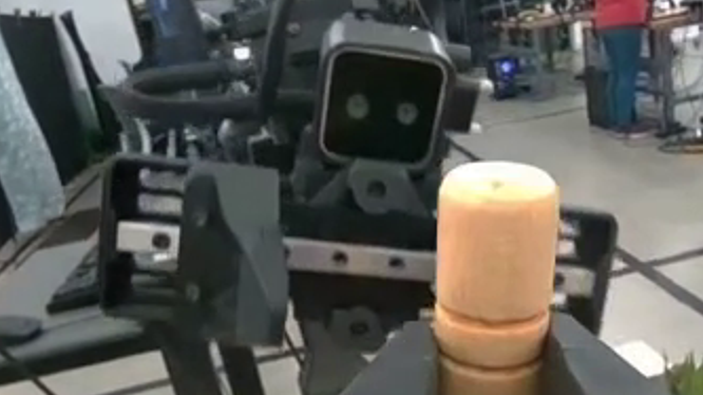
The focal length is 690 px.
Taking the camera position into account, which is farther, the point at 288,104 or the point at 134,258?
the point at 288,104

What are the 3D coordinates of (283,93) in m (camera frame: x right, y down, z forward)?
(-0.028, -0.043, 0.297)

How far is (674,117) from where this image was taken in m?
4.85

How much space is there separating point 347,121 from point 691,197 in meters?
3.85

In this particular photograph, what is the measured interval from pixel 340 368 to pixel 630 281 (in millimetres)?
2903

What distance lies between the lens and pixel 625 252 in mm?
3161

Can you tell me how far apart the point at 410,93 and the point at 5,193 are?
17.751 feet

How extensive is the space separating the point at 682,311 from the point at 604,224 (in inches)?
103.87

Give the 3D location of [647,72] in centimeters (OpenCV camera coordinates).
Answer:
(227.3, -95.8, 511.2)

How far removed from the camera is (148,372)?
3016 millimetres

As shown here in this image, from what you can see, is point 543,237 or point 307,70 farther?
point 307,70

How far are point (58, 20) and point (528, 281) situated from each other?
245.72 inches

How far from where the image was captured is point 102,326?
3.731ft

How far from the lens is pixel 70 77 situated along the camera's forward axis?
18.732 ft

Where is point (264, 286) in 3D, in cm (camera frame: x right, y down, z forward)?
(-2.2, 2.3, 18.1)

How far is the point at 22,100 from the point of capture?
16.860 feet

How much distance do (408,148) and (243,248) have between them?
0.09m

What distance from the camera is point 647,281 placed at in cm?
284.2

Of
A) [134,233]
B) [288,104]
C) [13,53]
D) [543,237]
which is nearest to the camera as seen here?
[543,237]

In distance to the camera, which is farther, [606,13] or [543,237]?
[606,13]

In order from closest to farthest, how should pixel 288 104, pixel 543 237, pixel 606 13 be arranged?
pixel 543 237 → pixel 288 104 → pixel 606 13

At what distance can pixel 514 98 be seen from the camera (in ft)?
23.07

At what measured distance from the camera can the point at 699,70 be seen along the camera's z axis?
517.9 cm
